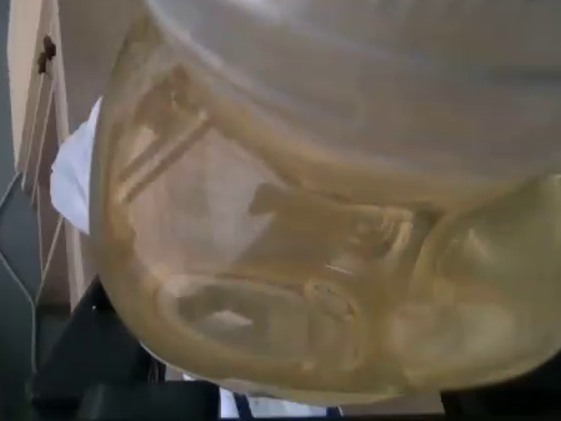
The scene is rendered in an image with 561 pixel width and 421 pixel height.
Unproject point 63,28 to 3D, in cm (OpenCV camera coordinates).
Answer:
(-27.8, -23.3, 49.3)

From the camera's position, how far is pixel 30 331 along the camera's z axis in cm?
89.6

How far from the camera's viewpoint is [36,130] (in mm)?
855

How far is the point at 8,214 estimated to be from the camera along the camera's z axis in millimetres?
995

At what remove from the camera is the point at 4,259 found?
93.6 cm

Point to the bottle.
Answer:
(351, 232)

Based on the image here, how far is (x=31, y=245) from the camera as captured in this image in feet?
3.252

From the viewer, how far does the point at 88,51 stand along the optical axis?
49.8cm

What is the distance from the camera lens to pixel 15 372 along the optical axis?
842 mm

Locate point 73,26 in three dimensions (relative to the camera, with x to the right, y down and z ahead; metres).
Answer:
(-0.270, -0.240, 0.504)

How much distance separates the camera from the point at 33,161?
90.3 cm
